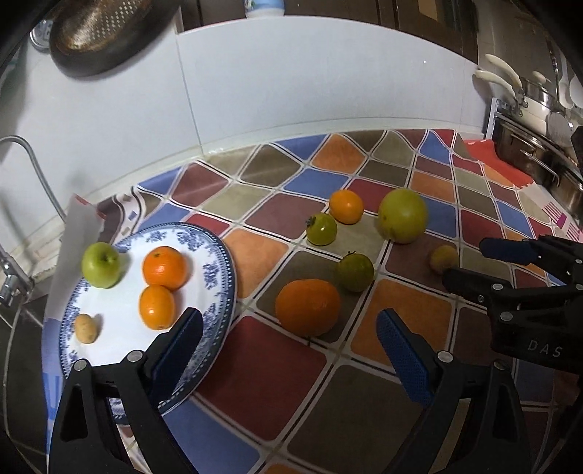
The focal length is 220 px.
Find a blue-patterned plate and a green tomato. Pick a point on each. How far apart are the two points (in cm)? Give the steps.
Blue-patterned plate: pixel (219, 263), depth ≈ 18.5 cm
Green tomato: pixel (354, 272), depth ≈ 15.3 cm
Difference in the image plane ≈ 10.6 cm
Depth difference = 18.5 - 15.3 = 3.2 cm
Distance = sqrt(difference in the image plane^2 + depth difference^2) = sqrt(10.6^2 + 3.2^2) = 11.1 cm
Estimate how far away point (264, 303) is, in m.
0.166
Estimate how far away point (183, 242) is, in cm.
21.5
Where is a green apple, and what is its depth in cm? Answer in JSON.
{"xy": [100, 265], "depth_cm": 16.6}
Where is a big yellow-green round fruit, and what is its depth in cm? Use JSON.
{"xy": [402, 215], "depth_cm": 17.1}
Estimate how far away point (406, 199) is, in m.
0.172
